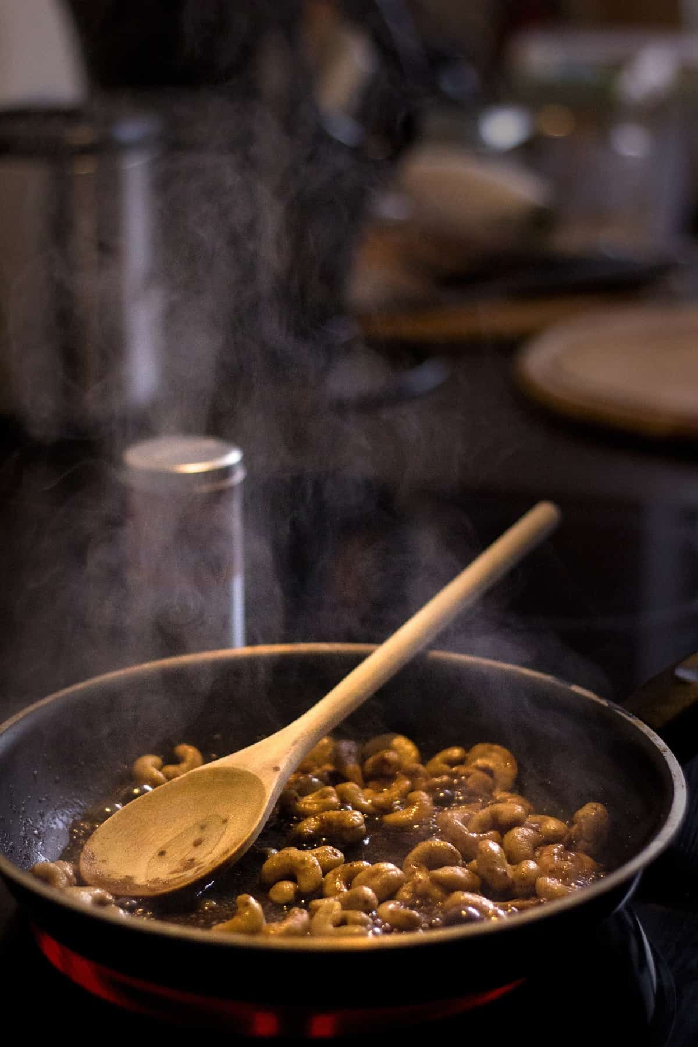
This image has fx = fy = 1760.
Operator: I'd like the distance from the camera to the cashew nut at 333,826. Tell me briefly.
Robot: I'd estimate 0.714 m.
Operator: How wide do my fingers need to spread to hold the wooden spoon handle at 424,625? Tell me briefly.
Robot: 0.012 m, roughly.
Operator: What distance separates the metal jar lid at 183,465 from the camera? Tell me briefly.
Robot: Close to 0.843 m.
Operator: Compute the real length of the red glowing burner at 238,1010. Tell me briefly.
Robot: My estimate is 0.166 m.
